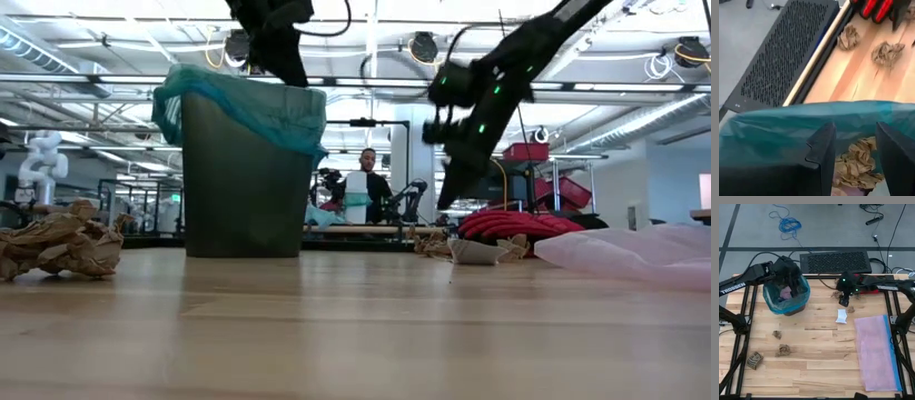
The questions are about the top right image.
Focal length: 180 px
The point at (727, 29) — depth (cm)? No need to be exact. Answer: ~178 centimetres
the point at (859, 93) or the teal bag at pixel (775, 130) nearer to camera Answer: the teal bag at pixel (775, 130)
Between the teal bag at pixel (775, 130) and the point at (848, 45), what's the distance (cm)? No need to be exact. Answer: ~32 centimetres
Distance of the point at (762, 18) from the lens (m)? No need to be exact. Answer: ~1.71 metres
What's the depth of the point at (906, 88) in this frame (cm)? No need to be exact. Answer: ~36 centimetres
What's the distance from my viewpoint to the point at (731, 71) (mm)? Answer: ~1567 millimetres
